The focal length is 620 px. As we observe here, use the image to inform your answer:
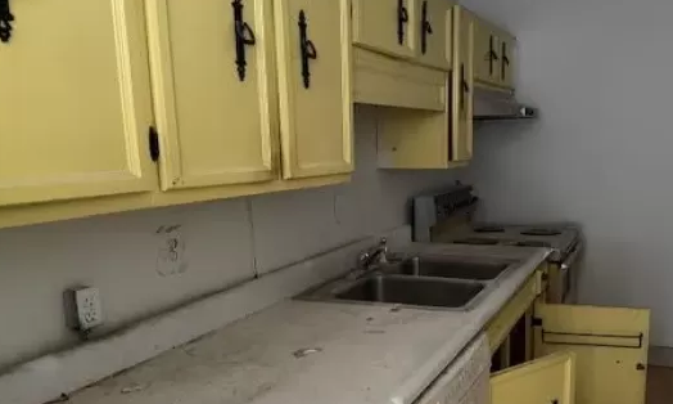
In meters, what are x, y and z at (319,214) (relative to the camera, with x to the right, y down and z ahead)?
(-0.06, 0.05, 2.33)

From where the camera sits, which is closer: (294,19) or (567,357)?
(294,19)

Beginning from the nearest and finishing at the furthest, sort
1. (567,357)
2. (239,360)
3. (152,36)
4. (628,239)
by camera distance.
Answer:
(152,36), (239,360), (567,357), (628,239)

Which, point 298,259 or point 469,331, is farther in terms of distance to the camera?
point 298,259

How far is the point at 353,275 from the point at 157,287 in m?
0.93

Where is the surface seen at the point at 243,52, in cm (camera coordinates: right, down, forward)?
(-20, -32, 136)

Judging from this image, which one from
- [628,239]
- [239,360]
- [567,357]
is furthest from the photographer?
[628,239]

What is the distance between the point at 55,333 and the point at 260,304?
689 millimetres

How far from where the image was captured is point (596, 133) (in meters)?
3.63

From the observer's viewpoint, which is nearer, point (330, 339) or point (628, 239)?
point (330, 339)

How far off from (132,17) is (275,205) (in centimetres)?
105

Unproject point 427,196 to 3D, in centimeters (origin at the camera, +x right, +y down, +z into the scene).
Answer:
(47, -3, 319)

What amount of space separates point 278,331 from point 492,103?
75.9 inches

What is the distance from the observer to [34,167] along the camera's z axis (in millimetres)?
935

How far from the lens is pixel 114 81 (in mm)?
1071

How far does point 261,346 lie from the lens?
1575 millimetres

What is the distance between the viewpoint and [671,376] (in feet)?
11.2

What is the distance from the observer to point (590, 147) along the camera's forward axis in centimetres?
366

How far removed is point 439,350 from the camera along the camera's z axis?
1.48m

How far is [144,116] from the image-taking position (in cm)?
112

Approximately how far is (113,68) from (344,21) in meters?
0.82

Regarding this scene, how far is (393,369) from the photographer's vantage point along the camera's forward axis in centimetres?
137

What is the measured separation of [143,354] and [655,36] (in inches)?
129
